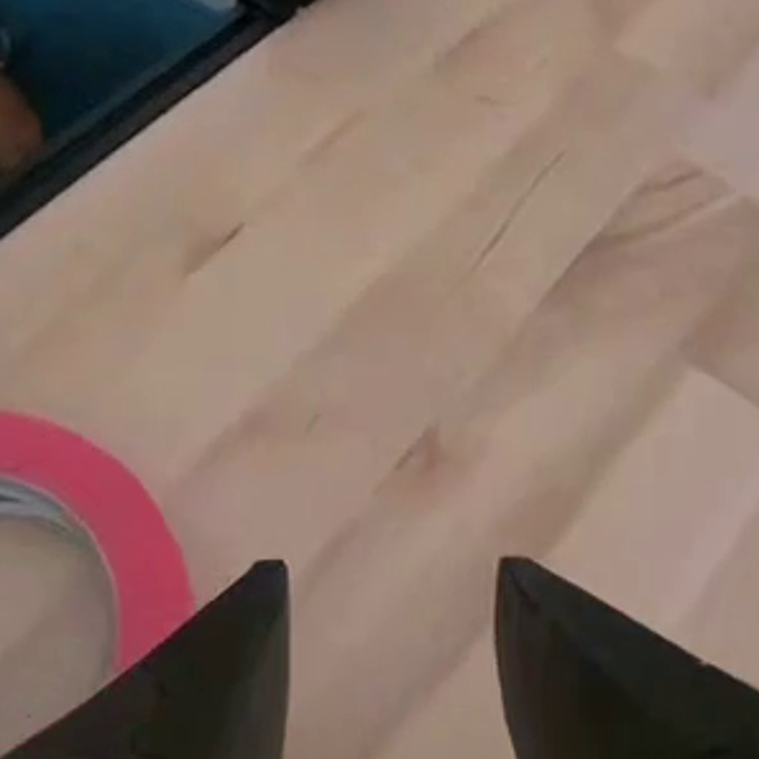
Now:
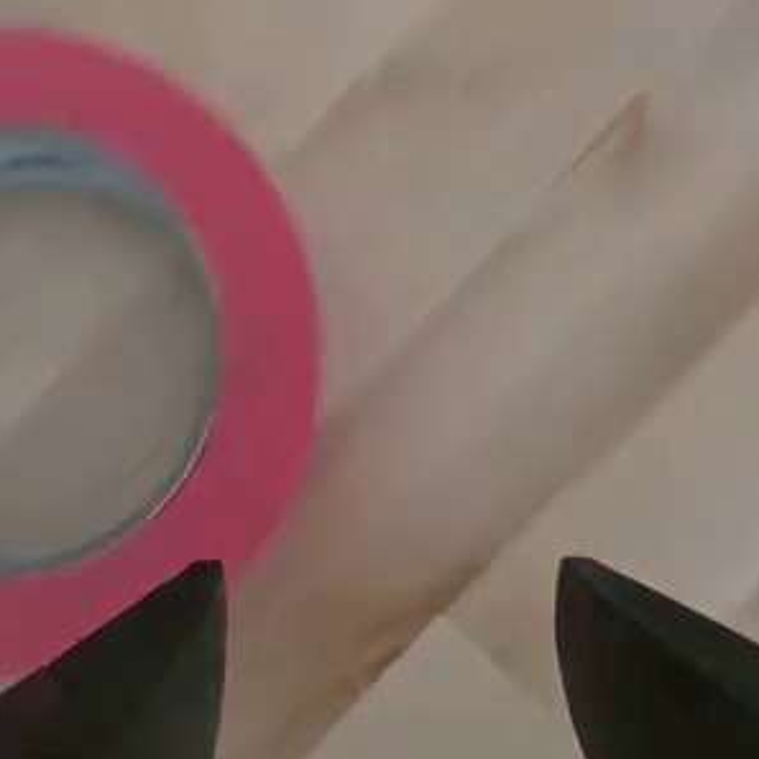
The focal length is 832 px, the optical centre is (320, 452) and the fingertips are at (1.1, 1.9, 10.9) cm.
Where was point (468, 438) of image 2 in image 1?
[323, 689]
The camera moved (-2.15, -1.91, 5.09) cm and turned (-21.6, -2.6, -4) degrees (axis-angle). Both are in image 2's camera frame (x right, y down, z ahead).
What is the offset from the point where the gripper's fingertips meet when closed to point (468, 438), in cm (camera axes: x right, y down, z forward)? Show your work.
Same point in image 1: (323, 689)
Lens distortion: small
Without the rotation = (323, 689) rotated by (21.6, 2.6, 4) degrees = (355, 370)
Parallax in x = 355 − 468 = -113 px
Pixels from centre = 355 − 320 = 35 px
Depth = (focal length × move right − pixels from centre × move ahead) / parallax = (832 × (-2.15) − 35 × 5.09) / (-113) = (-1788.8 − 178.15) / (-113) = -1966.95 / (-113) = 17.4 cm
Right of the camera = (x − centre x) × depth / focal length = (468 − 320) × 17.4 / 832 = 3.1 cm
Down from the camera = (y − centre y) × depth / focal length = (438 − 452) × 17.4 / 832 = -0.3 cm
Offset = (right, down, depth) − fingertips = (3.1, -0.3, 17.4) − (1.1, 1.9, 10.9) = (2.0, -2.2, 6.5) cm
Between the fingers? no
